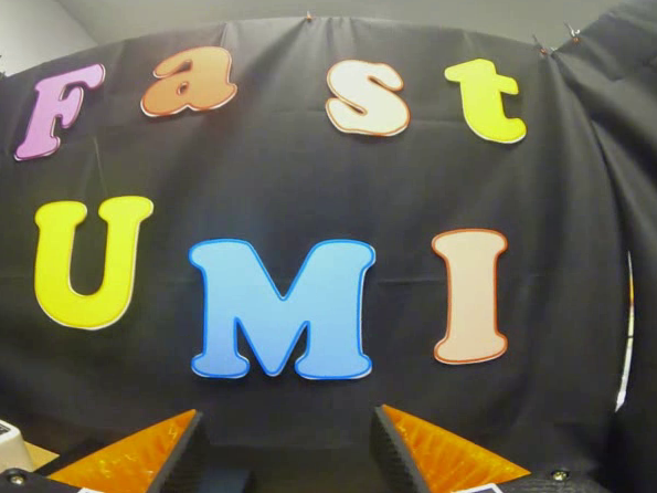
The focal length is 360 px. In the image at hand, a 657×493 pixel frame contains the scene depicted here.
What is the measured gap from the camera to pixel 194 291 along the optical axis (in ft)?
2.00

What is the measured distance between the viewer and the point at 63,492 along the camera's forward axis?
4.8cm

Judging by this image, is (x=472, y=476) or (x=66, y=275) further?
(x=66, y=275)

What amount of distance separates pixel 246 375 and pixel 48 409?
19.98 inches

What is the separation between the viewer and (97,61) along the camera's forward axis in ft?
2.21

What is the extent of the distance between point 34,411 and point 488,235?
1107 millimetres

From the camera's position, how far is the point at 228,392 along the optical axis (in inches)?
22.99

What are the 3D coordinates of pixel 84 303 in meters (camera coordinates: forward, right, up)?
(0.576, -0.486, -0.125)

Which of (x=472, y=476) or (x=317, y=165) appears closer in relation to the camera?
(x=472, y=476)

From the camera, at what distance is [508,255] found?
2.166 feet

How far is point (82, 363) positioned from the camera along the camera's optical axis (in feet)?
1.84

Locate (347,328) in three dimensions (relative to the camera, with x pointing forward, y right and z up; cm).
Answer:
(62.1, 3.6, -16.7)

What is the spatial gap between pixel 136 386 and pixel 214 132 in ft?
1.99

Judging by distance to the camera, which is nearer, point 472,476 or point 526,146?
point 472,476

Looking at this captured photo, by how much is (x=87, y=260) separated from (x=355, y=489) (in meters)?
0.77

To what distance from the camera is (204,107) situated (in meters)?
0.66

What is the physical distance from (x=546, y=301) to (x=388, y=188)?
0.43 metres

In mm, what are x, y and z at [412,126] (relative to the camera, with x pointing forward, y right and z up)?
(697, 183, 287)

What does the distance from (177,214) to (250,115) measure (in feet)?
0.91

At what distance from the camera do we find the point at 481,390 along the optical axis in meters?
0.61

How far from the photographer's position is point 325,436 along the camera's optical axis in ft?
1.91
